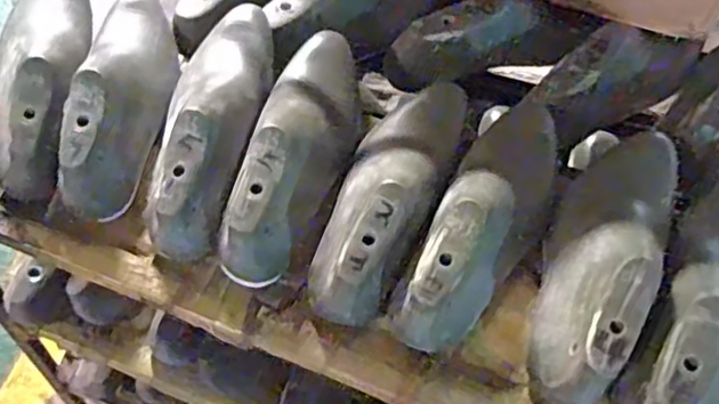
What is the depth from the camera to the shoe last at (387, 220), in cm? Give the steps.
Opposite edges: (442, 82), (328, 322)
Actual size parallel to the image plane ~ 20.5 cm
Apparent size = sqrt((442 - 328)**2 + (322 - 82)**2) = 266 px
Focal length ~ 710 px
Distance = focal length * actual size / apparent size = 710 * 20.5 / 266 = 54.7 cm
